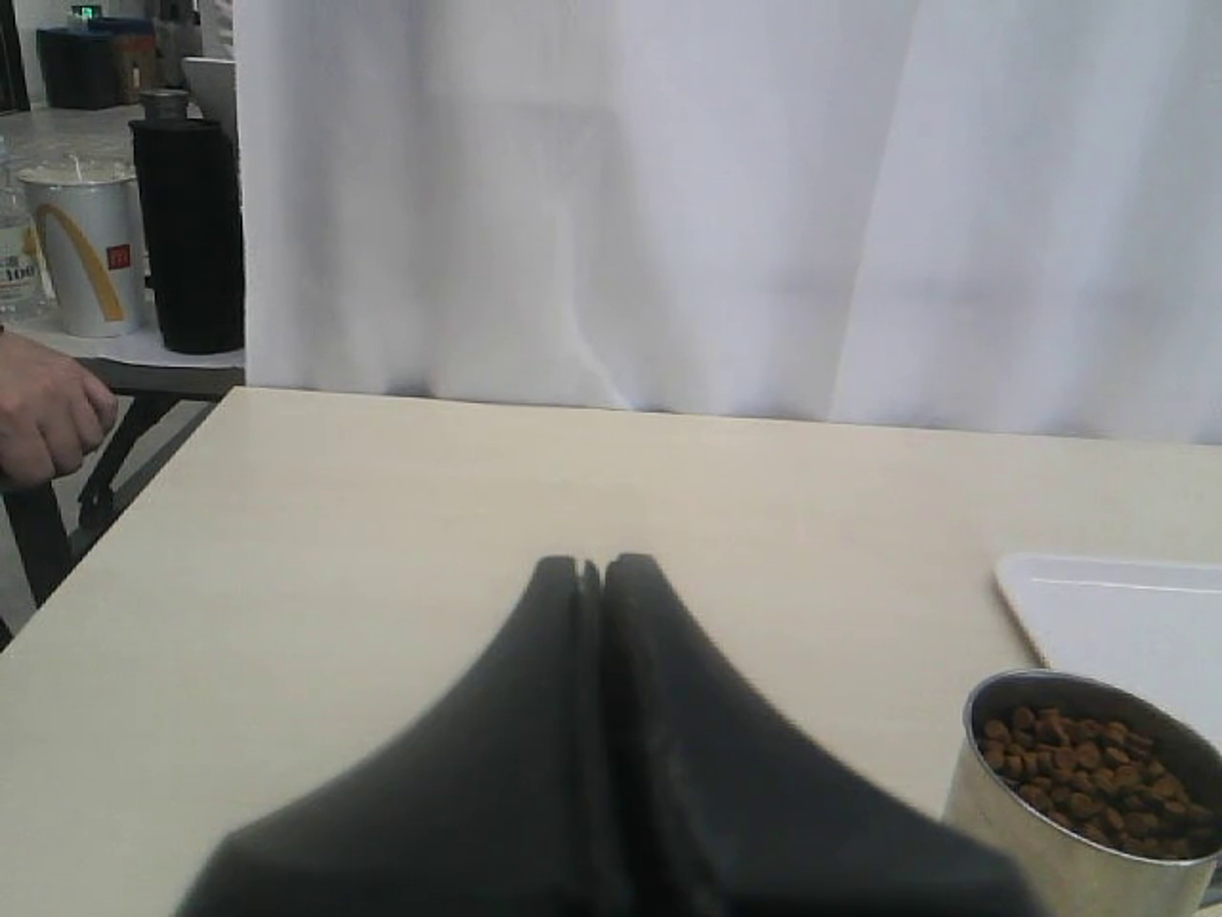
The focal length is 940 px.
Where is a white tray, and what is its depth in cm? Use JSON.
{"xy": [1135, 625], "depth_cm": 48.9}
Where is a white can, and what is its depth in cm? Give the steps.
Position in the image: (86, 220)
Opposite edges: (75, 163), (93, 336)
Apparent span = √((93 - 75)² + (336 - 163)²) = 174 px
Real span ≈ 15.4 cm
Depth = focal length × real span / apparent span = 940 × 15.4 / 174 = 83.2 cm
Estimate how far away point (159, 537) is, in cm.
50.6
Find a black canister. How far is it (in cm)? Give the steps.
Position in the image: (184, 157)
Opposite edges: (180, 121), (208, 353)
Apparent span = √((208 - 180)² + (353 - 121)²) = 234 px
Real span ≈ 20.0 cm
Depth = focal length × real span / apparent span = 940 × 20.0 / 234 = 80.3 cm
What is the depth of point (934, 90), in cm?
59.6
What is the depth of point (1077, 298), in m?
0.657
